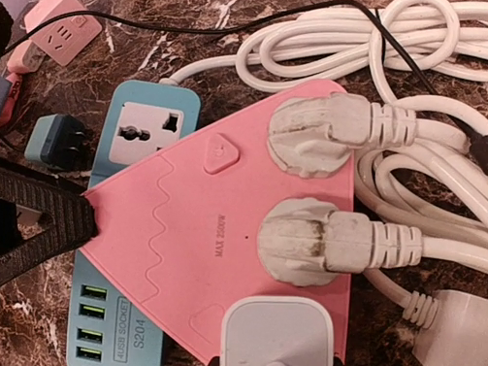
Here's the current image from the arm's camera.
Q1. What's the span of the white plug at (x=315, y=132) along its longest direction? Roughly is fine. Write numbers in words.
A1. six centimetres

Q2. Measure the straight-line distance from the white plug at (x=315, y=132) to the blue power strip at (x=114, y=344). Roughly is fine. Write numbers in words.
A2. thirteen centimetres

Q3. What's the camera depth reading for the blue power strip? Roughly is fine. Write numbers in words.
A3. fourteen centimetres

